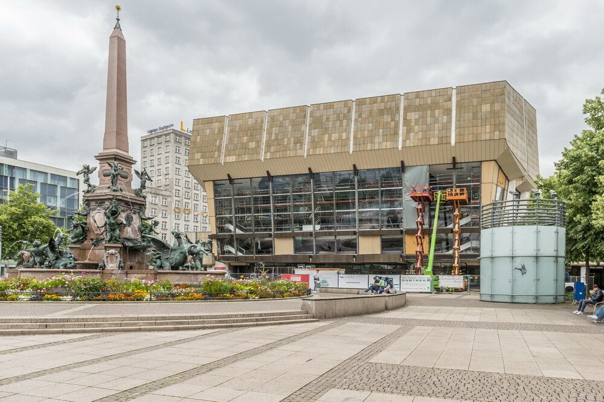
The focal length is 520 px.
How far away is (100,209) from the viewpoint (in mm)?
24859

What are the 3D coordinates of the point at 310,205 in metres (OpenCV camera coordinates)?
(1.09, 0.56, 65.00)

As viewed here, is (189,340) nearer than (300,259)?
Yes

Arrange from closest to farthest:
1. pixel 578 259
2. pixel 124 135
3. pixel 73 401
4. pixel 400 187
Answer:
1. pixel 73 401
2. pixel 124 135
3. pixel 578 259
4. pixel 400 187

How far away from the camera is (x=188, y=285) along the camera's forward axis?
64.8 feet

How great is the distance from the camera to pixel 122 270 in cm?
2347

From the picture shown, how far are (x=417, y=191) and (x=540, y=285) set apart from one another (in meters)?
32.1

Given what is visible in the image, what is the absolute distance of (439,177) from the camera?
60.5m

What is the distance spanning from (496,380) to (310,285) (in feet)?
117

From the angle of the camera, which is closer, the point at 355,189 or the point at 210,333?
the point at 210,333

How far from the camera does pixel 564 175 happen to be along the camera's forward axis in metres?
31.4

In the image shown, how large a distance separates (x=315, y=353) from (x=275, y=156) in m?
52.6

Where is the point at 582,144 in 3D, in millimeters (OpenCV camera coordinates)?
(15977, -3216, 29781)

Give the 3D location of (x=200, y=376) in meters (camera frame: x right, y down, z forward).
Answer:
(-1.73, 3.00, 8.93)

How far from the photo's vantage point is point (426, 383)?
8.65 metres

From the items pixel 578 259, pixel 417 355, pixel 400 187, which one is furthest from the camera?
pixel 400 187

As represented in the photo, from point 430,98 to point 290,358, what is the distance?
51368 millimetres

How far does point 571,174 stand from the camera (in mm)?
30781

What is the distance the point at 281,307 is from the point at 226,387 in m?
10.5

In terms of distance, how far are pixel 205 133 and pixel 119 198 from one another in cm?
4379

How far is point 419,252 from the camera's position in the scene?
188 feet

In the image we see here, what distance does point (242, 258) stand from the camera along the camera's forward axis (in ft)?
224

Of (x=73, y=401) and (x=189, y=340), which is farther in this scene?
(x=189, y=340)
